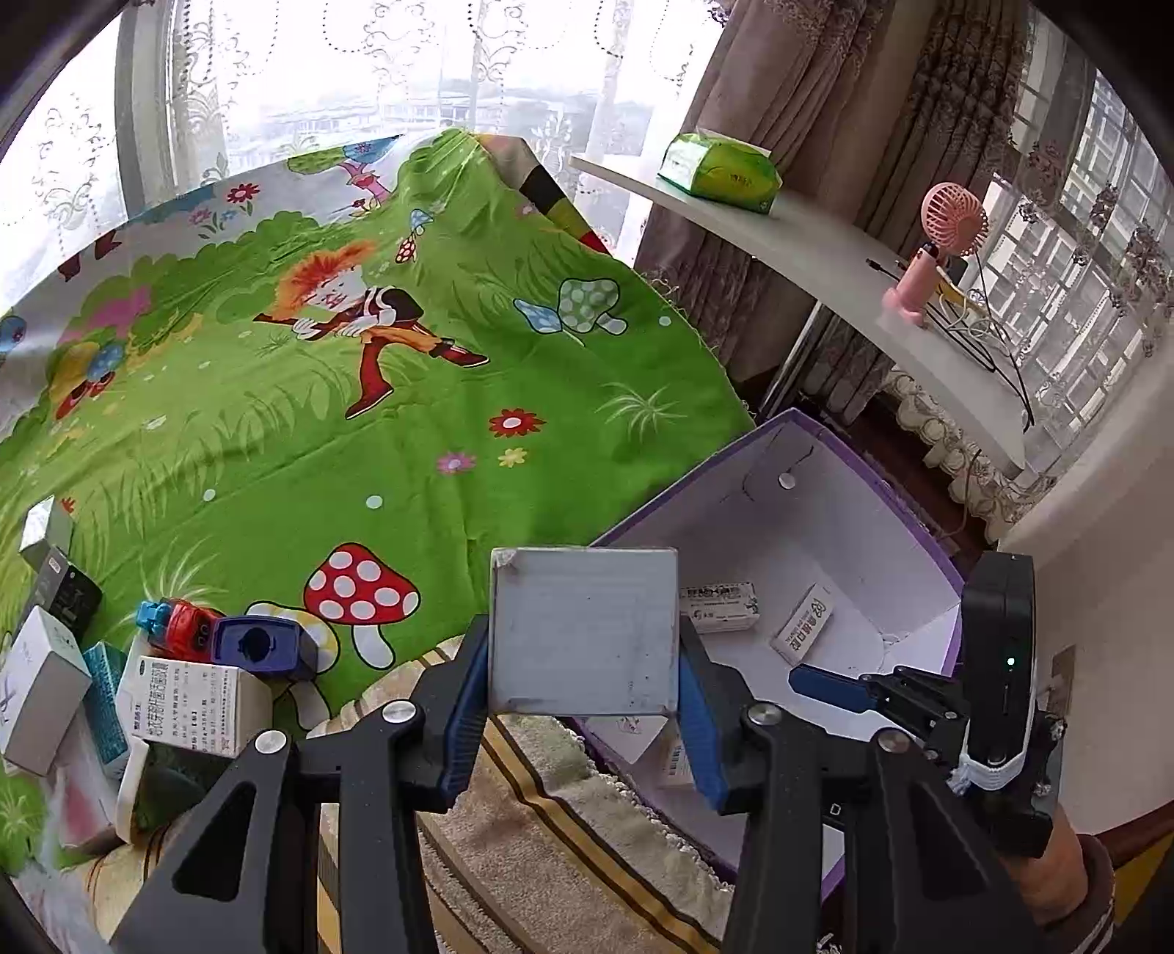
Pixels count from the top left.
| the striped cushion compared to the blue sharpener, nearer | The striped cushion. |
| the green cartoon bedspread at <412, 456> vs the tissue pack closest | The green cartoon bedspread. |
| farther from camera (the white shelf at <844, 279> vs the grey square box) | The white shelf. |
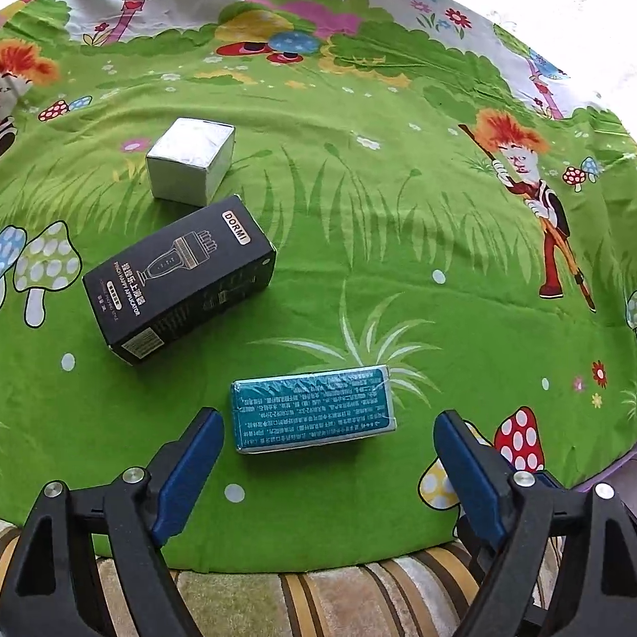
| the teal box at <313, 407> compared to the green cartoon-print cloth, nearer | The teal box. |
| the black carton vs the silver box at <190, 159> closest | The black carton. |
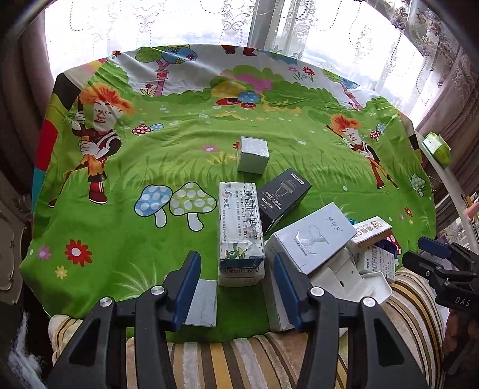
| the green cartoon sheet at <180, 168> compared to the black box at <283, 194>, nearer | The black box. |
